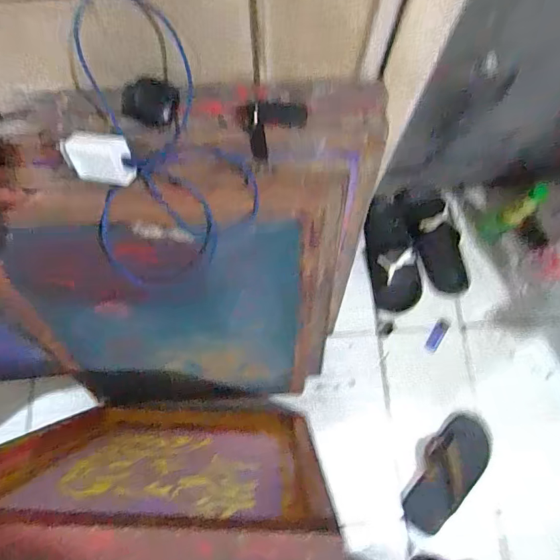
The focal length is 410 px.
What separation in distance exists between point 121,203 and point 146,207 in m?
0.028

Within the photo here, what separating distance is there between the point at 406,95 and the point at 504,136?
0.424 m

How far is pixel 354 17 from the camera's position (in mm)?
451

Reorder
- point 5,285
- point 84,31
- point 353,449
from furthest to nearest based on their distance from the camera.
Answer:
point 353,449, point 5,285, point 84,31

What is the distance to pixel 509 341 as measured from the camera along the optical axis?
0.995 meters

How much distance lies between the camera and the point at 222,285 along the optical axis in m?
0.613

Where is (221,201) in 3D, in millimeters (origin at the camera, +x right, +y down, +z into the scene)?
(-72, -95, 502)

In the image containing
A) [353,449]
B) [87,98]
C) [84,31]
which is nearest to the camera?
[84,31]

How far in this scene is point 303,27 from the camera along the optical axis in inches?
18.10

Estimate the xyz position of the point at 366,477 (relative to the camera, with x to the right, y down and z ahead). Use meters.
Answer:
(0.192, 0.440, 0.907)

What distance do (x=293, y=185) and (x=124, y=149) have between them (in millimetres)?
196

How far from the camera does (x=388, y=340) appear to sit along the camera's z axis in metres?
0.989

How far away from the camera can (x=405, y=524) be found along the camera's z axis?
0.858 m

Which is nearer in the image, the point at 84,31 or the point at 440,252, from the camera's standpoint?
the point at 84,31

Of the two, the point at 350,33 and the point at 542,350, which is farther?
the point at 542,350

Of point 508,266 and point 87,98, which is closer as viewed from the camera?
point 87,98

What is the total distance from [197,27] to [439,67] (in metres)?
0.442

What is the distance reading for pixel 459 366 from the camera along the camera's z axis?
37.86 inches

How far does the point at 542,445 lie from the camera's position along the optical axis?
2.916ft

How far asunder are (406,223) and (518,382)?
0.455 m

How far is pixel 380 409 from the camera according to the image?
93.2 cm

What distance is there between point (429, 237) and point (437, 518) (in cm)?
61.5

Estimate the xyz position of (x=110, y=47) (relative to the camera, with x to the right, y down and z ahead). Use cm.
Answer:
(-18.1, -24.7, 44.1)
